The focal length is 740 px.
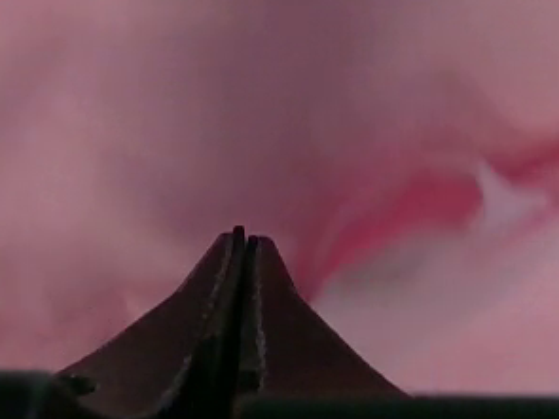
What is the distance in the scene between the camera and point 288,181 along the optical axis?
17.9 cm

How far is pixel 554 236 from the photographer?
0.686 ft

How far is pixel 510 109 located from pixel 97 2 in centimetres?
10.2

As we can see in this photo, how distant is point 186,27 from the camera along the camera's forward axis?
15.3 cm

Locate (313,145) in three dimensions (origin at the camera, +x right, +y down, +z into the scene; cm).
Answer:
(0.8, -1.5, 17.5)

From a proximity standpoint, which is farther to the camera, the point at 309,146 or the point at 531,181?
the point at 531,181

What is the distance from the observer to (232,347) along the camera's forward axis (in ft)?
0.315

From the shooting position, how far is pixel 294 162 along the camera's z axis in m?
0.176

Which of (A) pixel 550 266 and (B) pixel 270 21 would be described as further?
(A) pixel 550 266

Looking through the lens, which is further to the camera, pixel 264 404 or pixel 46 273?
pixel 46 273

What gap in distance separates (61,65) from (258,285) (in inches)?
2.77

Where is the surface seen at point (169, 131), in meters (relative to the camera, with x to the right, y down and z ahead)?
(-0.024, -0.017, 0.165)

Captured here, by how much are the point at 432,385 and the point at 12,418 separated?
0.209 m

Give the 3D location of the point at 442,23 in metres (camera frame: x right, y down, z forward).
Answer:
(0.037, -0.042, 0.166)

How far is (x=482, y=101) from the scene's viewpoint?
0.180 meters

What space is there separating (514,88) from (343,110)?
0.144 ft

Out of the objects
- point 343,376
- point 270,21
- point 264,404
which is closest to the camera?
point 264,404

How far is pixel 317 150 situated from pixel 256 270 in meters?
0.061

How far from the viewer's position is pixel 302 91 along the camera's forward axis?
0.168m

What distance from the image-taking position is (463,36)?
0.169 metres

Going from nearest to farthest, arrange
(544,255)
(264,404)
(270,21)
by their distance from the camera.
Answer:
1. (264,404)
2. (270,21)
3. (544,255)

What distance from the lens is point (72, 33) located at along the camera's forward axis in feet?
0.488

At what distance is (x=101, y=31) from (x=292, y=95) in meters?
0.044
